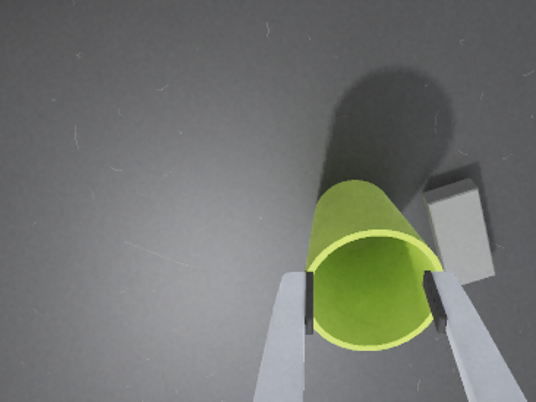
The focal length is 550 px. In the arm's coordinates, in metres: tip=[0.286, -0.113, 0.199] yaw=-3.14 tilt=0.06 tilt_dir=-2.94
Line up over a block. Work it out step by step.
Block: at (460, 230)
Going straight down, the gripper lands at: (326, 119)
Offset right in the image ≈ 0.076 m
Offset up in the image ≈ -0.060 m
Image right, in the arm's axes = (cos(yaw), sin(yaw)) = (cos(-3.14), sin(-3.14)) = (-1.000, -0.002)
Image up, in the arm's axes = (-sin(yaw), cos(yaw)) = (0.002, -1.000)
Move = offset right · image right + offset up · image up = 0.076 · (-1.000, -0.002) + (-0.060) · (0.002, -1.000) = (-0.076, 0.060) m
Goal = tip + move = (0.286, -0.113) + (-0.076, 0.060) = (0.210, -0.053) m
Length of the move = √((-0.076)² + 0.060²) = 0.097 m
Lined up before moving (within 0.02 m)? 0.097 ≥ 0.02, so no
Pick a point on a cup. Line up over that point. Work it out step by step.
Cup: at (366, 271)
Going straight down, the gripper lands at: (326, 119)
Offset right in the image ≈ 0.022 m
Offset up in the image ≈ -0.080 m
Image right, in the arm's axes = (cos(yaw), sin(yaw)) = (cos(-3.14), sin(-3.14)) = (-1.000, -0.002)
Image up, in the arm's axes = (-sin(yaw), cos(yaw)) = (0.002, -1.000)
Move = offset right · image right + offset up · image up = 0.022 · (-1.000, -0.002) + (-0.080) · (0.002, -1.000) = (-0.022, 0.080) m
Goal = tip + move = (0.286, -0.113) + (-0.022, 0.080) = (0.264, -0.033) m
Length of the move = √((-0.022)² + 0.080²) = 0.083 m
Lined up before moving (within 0.02 m)? 0.083 ≥ 0.02, so no
